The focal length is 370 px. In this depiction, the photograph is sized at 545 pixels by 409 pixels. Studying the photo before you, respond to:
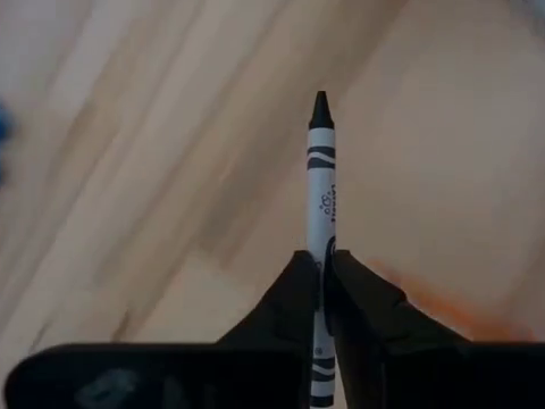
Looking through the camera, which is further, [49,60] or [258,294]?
[49,60]

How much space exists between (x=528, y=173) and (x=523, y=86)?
0.126ft

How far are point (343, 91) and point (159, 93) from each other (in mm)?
96

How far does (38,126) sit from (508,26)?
9.69 inches

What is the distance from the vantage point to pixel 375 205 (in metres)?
0.172

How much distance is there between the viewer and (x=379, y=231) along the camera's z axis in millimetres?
172

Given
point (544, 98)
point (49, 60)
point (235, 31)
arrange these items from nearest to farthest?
point (544, 98) < point (235, 31) < point (49, 60)

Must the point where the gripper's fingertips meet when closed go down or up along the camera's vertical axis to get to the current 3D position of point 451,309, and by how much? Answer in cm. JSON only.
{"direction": "down", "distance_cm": 2.9}

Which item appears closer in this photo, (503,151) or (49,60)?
(503,151)

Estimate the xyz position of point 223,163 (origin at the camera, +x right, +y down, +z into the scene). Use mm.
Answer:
(-25, -21, 190)

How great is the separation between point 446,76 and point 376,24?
0.135ft

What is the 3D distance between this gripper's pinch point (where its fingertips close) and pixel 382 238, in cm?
7.3

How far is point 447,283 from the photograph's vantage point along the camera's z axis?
0.543ft

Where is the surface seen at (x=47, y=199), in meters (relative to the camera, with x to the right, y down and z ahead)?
(-0.127, -0.003, 0.214)

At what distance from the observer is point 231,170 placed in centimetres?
18.9

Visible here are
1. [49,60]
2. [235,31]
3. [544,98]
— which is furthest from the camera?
[49,60]

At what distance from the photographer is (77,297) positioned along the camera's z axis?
211 millimetres

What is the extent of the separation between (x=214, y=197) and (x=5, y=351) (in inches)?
6.23

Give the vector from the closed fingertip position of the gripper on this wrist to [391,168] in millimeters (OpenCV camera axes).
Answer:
(39, -37, 62)

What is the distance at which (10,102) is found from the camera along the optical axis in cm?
21.8

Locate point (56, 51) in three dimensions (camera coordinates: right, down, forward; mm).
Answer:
(-120, -85, 211)

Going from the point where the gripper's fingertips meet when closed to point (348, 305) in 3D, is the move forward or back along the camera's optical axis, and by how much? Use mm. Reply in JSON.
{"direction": "back", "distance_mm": 28}

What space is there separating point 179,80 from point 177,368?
0.182m

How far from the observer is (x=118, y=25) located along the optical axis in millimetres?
202

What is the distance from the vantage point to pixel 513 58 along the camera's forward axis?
157 millimetres

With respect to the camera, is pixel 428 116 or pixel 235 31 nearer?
pixel 428 116

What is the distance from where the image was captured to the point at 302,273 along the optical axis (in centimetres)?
8.8
